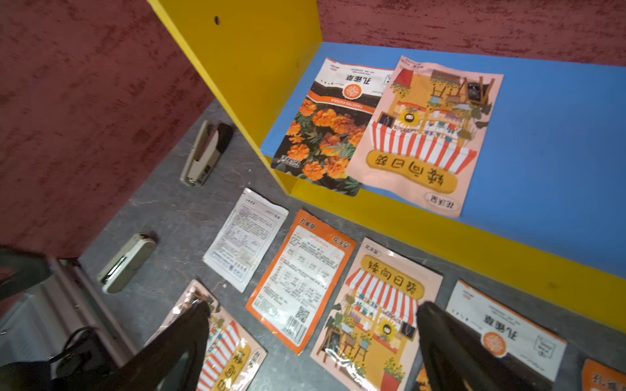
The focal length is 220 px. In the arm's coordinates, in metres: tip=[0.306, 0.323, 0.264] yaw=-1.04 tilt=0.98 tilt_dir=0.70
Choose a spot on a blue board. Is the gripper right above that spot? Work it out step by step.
Blue board: pixel (546, 193)
Going straight down, the gripper lands at: (352, 319)
Gap right in the picture: about 0.182 m
Gap up in the picture: about 0.088 m
Picture right, in the arm's axes = (cos(yaw), sin(yaw)) = (cos(-1.04), sin(-1.04)) = (0.506, -0.862)
Picture up, in the arm's axes = (-sin(yaw), cos(yaw)) = (0.862, 0.506)
Move = gap right * picture right + gap up * picture up = 0.182 * (0.506, -0.862) + 0.088 * (0.862, 0.506) = (0.168, -0.112) m
New position = tip + move = (0.306, 0.323) + (0.168, -0.112) = (0.474, 0.211) m
Length of the move = sqrt(0.168^2 + (-0.112)^2) = 0.202 m
Lined up (within 0.02 m)? 0.202 >= 0.02, so no
